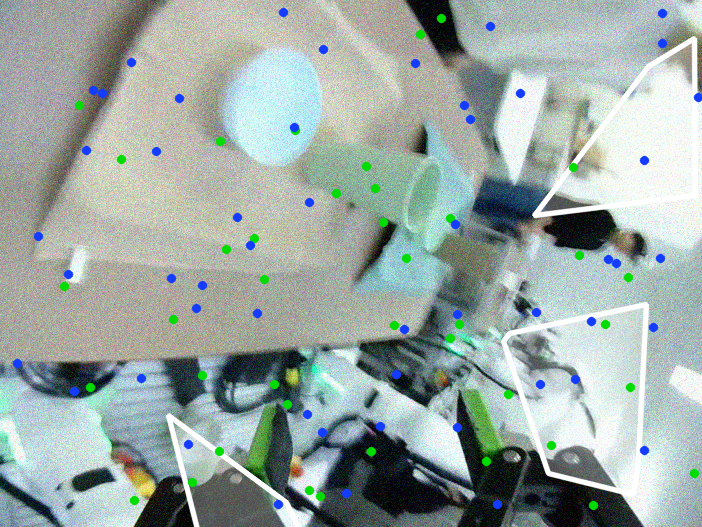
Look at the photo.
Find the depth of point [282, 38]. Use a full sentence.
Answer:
Seen from the camera, point [282, 38] lies at a depth of 40.1 centimeters.
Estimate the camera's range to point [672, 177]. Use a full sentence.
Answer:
The distance from the camera to point [672, 177] comes out to 280.9 centimeters.
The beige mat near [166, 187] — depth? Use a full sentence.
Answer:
From the lens, the beige mat near [166, 187] is about 36.1 centimeters away.
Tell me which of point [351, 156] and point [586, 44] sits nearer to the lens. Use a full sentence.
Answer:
Of point [351, 156] and point [586, 44], the shallower in depth is point [351, 156].
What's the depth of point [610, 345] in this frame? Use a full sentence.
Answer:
The distance from the camera to point [610, 345] is 308.2 centimeters.
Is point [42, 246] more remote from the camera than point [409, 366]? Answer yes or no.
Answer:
no
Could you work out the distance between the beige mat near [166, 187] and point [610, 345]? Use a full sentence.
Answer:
The beige mat near [166, 187] and point [610, 345] sit about 387.3 centimeters from each other.
